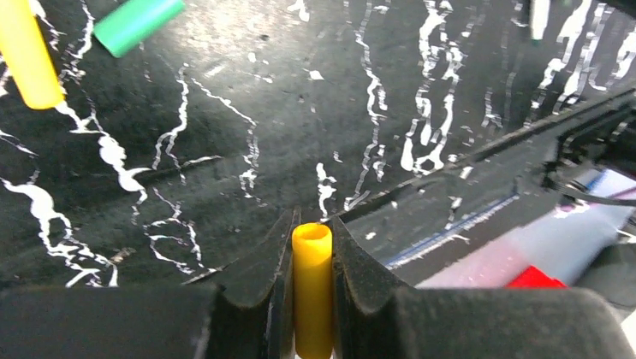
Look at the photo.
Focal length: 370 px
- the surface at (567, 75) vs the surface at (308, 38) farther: The surface at (567, 75).
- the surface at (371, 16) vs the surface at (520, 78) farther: The surface at (520, 78).
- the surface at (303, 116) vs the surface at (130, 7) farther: The surface at (303, 116).
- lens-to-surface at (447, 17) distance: 20 centimetres.
